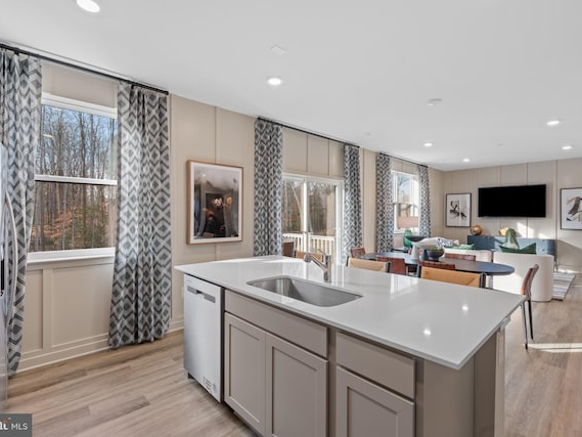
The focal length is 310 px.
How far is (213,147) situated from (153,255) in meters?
1.45

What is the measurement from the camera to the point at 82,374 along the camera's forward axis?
8.40 feet

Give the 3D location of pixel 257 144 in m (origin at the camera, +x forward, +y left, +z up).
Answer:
(4.17, 0.46, 0.99)

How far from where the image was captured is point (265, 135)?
422cm

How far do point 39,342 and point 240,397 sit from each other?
6.68 ft

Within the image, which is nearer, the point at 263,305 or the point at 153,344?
the point at 263,305

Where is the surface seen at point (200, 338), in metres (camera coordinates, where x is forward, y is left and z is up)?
(2.24, 0.65, -0.86)

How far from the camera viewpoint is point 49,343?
272 cm

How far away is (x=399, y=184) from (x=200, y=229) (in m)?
5.33

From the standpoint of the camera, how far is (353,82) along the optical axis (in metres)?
3.11

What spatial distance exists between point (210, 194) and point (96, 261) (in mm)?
1354

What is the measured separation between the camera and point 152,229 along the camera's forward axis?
10.5 feet

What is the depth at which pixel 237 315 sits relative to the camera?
6.25 ft

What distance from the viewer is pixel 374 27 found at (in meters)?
2.19

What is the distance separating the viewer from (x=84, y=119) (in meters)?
2.98

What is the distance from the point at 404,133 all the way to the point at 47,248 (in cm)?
488

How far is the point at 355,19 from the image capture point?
6.91 feet

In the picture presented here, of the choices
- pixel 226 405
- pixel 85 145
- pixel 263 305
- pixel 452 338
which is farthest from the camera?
pixel 85 145

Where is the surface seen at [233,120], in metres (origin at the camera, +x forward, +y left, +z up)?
(3.98, 0.74, 1.26)

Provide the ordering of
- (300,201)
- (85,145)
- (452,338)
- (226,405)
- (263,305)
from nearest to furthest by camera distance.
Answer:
1. (452,338)
2. (263,305)
3. (226,405)
4. (85,145)
5. (300,201)

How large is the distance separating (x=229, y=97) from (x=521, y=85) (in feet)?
9.93

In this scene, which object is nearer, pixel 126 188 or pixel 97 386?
pixel 97 386
